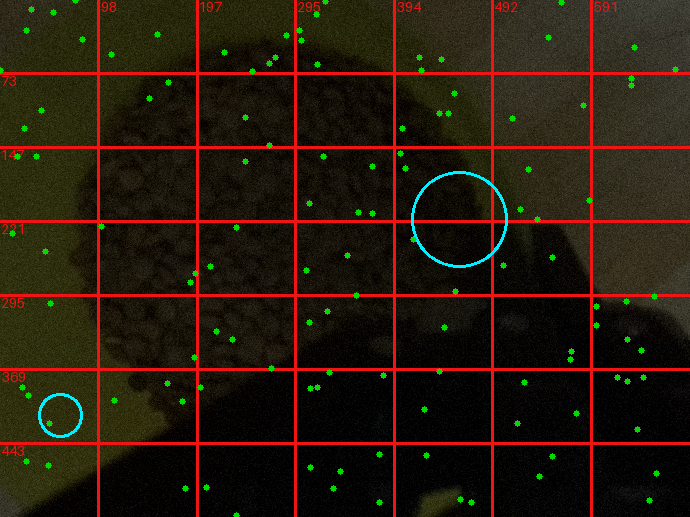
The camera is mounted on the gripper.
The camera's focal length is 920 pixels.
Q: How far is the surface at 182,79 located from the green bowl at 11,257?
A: Around 5.4 cm
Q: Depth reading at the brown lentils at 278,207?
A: Around 20.3 cm
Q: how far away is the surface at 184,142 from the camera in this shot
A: Around 20.8 cm
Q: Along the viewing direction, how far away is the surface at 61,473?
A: Around 20.3 cm
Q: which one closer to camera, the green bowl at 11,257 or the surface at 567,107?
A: The green bowl at 11,257
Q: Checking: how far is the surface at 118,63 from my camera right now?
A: Around 20.5 cm
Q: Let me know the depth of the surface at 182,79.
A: Around 20.9 cm
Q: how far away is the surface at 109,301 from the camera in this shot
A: Around 21.3 cm
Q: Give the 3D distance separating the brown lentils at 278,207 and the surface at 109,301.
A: Around 4.6 cm
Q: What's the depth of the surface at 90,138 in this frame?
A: Around 21.2 cm
